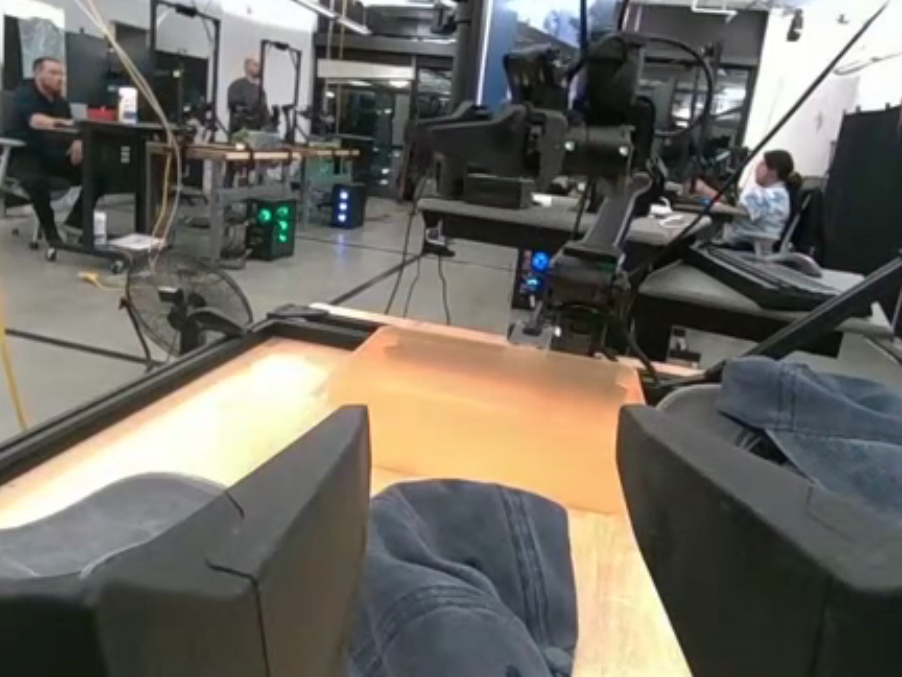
end effector tip to the hat at pixel [466, 604] distance: 220 millimetres
